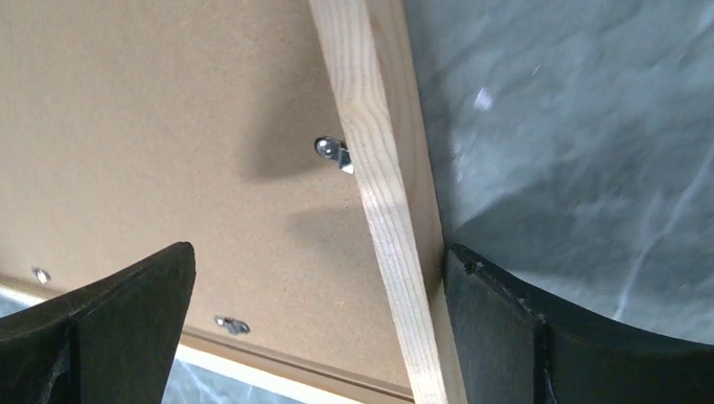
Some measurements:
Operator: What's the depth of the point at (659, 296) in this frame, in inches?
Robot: 5.1 inches.
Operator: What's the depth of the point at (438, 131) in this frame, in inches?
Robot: 5.2 inches.
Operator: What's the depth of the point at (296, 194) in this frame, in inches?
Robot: 6.3 inches.
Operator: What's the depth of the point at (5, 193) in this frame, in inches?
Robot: 10.8 inches.
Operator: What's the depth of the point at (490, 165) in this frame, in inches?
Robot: 5.1 inches.
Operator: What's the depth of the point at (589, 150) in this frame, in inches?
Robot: 4.6 inches.
